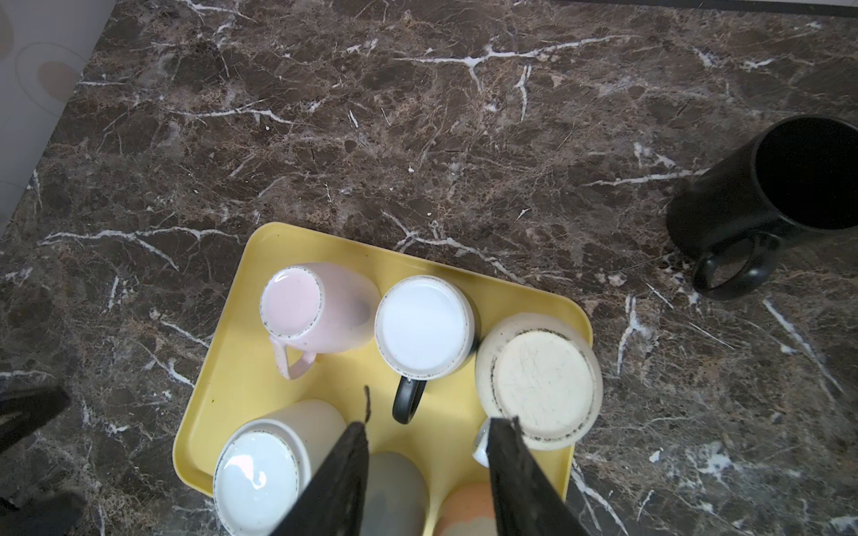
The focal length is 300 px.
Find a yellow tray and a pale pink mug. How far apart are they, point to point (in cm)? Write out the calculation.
Yellow tray: pixel (242, 387), depth ≈ 32.7 cm
Pale pink mug: pixel (320, 300), depth ≈ 22.4 cm
Offset in the image plane ≈ 15.8 cm
Depth offset = 32.7 - 22.4 = 10.3 cm
Distance = √(offset in the image plane² + depth offset²) = √(15.8² + 10.3²) = 18.9 cm
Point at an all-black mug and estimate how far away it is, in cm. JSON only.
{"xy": [740, 224], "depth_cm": 22.6}
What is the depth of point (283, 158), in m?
0.383
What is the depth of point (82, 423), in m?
0.350
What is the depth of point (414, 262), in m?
0.322
